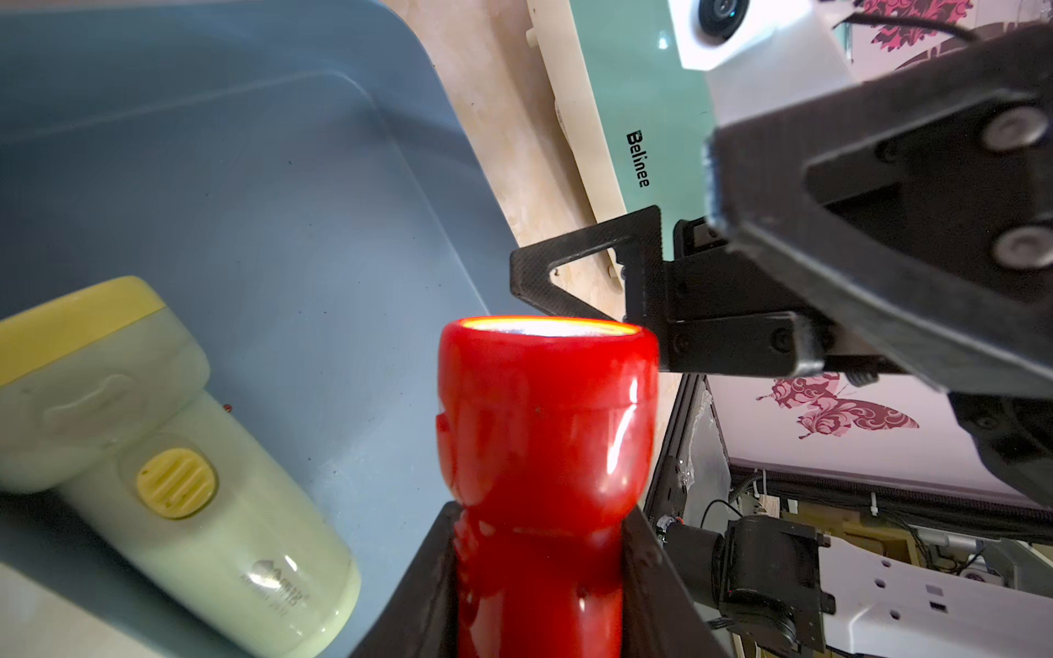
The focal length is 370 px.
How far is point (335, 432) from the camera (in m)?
0.163
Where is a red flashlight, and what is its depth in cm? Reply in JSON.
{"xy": [546, 385], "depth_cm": 6.4}
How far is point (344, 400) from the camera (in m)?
0.167
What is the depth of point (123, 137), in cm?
11.9
